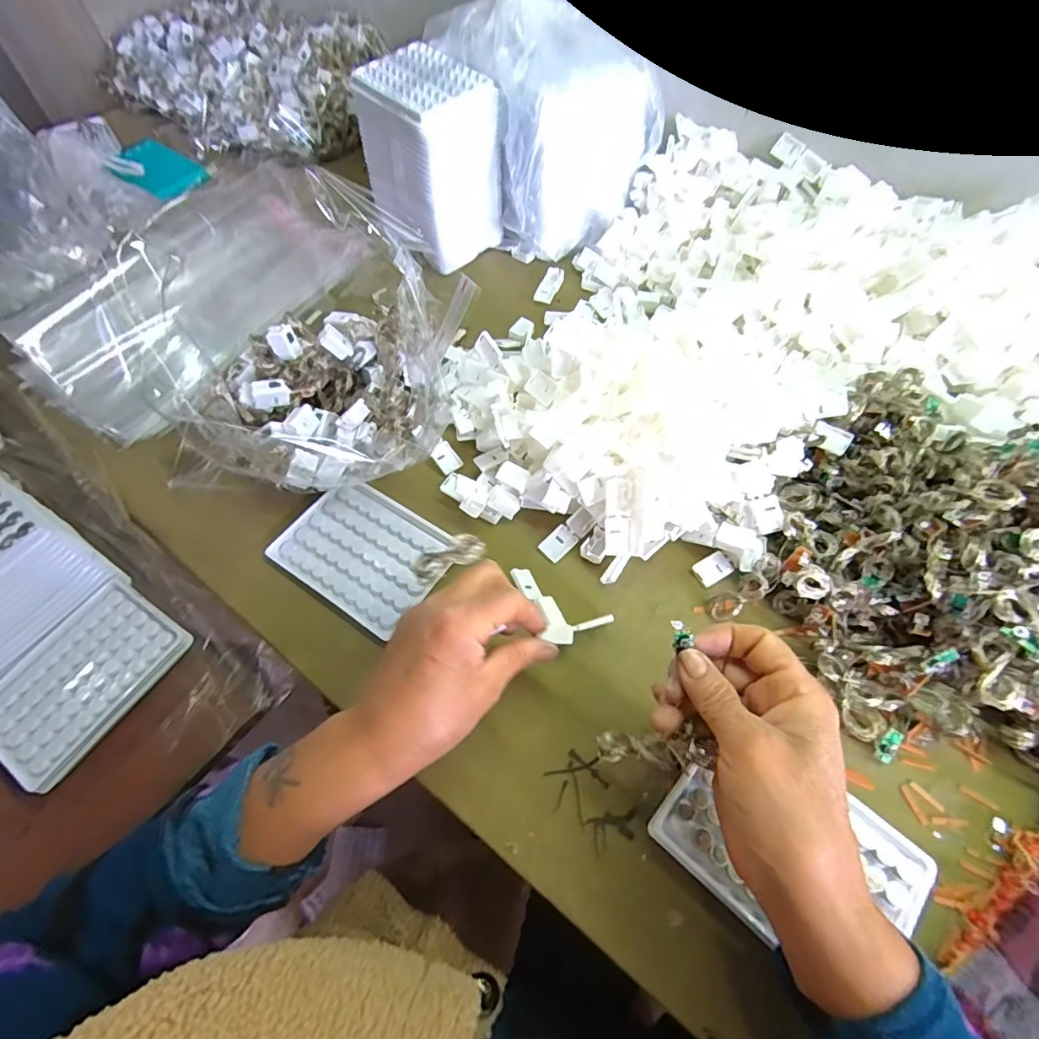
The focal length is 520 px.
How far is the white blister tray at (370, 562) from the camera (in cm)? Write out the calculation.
Edge pixels: (306, 510), (426, 597)
Physical span ≈ 11.6 cm
Apparent span = √((426 - 306)² + (597 - 510)²) = 148 px
Distance from the camera = focal length × physical span / apparent span = 520 × 11.6 / 148 = 40.8 cm
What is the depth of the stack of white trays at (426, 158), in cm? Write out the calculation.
Edge pixels: (414, 42), (462, 268)
Physical span ≈ 24.9 cm
Apparent span = √((462 - 414)² + (268 - 42)²) = 231 px
Distance from the camera = focal length × physical span / apparent span = 520 × 24.9 / 231 = 56.1 cm
